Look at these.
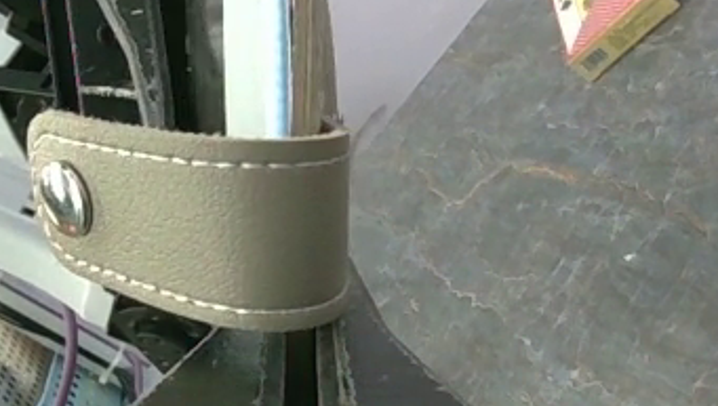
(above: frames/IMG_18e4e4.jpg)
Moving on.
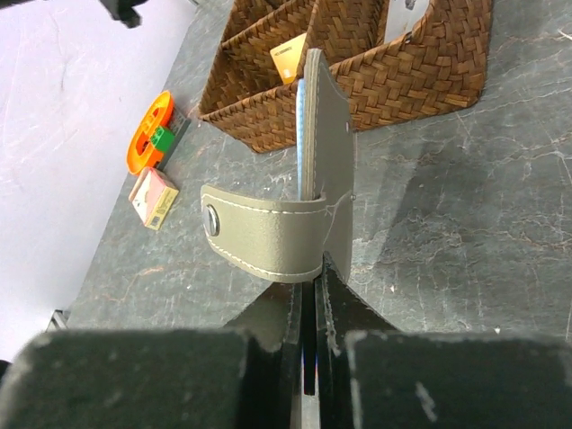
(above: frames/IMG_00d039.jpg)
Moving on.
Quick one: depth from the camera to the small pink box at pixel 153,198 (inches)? The small pink box at pixel 153,198 sits 22.3 inches from the camera.
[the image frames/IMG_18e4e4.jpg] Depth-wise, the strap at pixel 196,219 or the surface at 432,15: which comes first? Of the two, the strap at pixel 196,219 and the surface at 432,15, the one nearest the camera is the strap at pixel 196,219.
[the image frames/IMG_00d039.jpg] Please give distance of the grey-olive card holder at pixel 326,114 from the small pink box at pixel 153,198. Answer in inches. Measured point to point, the grey-olive card holder at pixel 326,114 and the small pink box at pixel 153,198 are 19.4 inches apart.
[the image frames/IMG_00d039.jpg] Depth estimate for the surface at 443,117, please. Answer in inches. The surface at 443,117 lies at roughly 10.8 inches from the camera.
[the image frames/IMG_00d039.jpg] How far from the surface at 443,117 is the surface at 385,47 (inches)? Taking depth into account, the surface at 385,47 and the surface at 443,117 are 3.1 inches apart.
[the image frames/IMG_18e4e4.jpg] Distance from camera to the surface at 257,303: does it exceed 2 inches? Yes
